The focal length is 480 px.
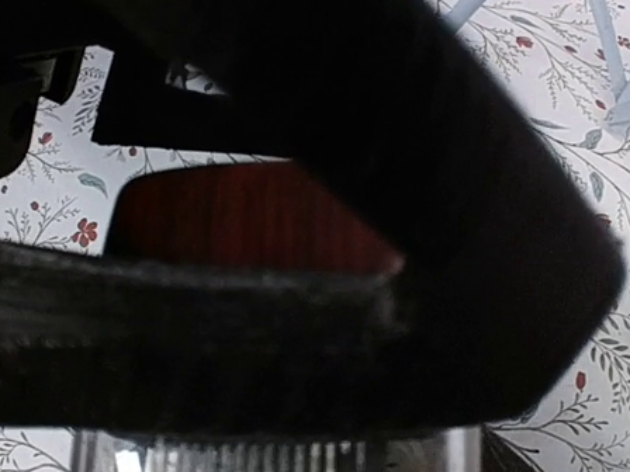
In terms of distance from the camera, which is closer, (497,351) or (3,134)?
(497,351)

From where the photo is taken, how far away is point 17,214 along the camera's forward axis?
0.28 meters

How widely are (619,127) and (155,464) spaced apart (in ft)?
1.17

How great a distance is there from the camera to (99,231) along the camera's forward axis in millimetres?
273

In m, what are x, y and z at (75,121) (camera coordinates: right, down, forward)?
(-0.178, -0.083, 0.317)

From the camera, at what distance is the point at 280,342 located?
0.093 feet

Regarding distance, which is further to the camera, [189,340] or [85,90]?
[85,90]

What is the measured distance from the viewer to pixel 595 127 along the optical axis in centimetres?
29.7

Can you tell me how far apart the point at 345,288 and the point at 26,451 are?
10.46 inches

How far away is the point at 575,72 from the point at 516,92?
0.213 ft

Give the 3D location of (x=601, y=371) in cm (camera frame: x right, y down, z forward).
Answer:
(15.4, 7.5, 22.1)

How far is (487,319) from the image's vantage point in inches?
1.10

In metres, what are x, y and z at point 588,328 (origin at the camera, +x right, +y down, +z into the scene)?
(0.018, 0.006, 0.028)

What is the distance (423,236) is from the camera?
2.6 cm

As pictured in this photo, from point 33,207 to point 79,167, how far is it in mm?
42

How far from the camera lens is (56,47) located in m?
0.08

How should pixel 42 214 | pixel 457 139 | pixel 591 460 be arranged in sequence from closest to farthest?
pixel 457 139 → pixel 591 460 → pixel 42 214

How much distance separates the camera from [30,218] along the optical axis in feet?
0.92

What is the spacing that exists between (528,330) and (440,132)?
15mm

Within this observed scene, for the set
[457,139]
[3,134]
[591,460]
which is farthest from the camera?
[591,460]

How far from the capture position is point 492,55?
331mm

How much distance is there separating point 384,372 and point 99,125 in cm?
10.2
